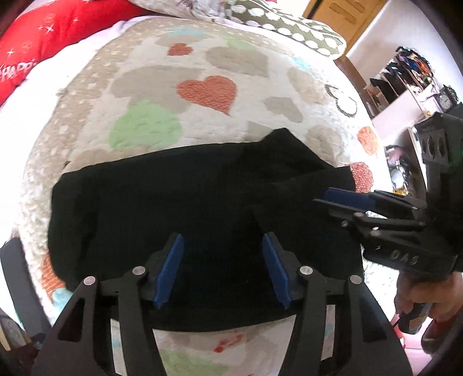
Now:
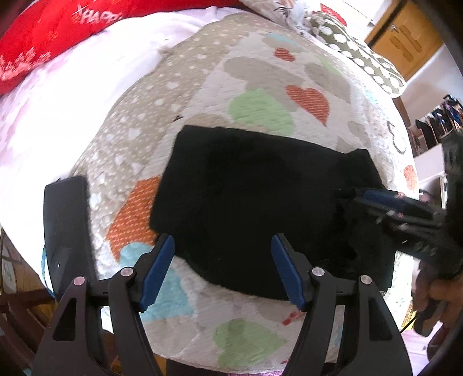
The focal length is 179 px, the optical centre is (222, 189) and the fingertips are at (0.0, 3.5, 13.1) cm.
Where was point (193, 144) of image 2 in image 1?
[66, 193]
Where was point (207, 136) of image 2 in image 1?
[75, 180]
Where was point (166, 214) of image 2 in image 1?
[61, 264]
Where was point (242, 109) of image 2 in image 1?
[122, 132]
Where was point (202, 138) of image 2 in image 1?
[71, 185]
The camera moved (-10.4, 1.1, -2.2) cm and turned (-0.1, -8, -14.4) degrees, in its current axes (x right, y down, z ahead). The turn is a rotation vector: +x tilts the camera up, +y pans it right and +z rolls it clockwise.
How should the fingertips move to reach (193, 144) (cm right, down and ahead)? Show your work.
Match in image 1: (66, 193)
Lens distortion: too large to triangulate
Depth by eye: about 16.5 cm
Right of the camera: about -2.8 cm
Down from the camera: about -4.3 cm
From the fingertips = (right, down, depth) - fingertips = (-2.8, -4.3, 16.5) - (0.0, 3.5, 13.1) = (-2.8, -7.8, 3.4) cm
Would closing now pinch that exact spot? no
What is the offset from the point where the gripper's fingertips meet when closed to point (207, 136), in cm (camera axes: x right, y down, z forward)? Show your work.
Match in image 1: (75, 180)
Lens distortion: too large to triangulate
Depth by eye: about 17.0 cm
Right of the camera: about -1.5 cm
Down from the camera: about -5.2 cm
From the fingertips = (right, down, depth) - fingertips = (-1.5, -5.2, 17.0) - (0.0, 3.5, 13.1) = (-1.5, -8.7, 3.9) cm
Would closing now pinch that exact spot? no
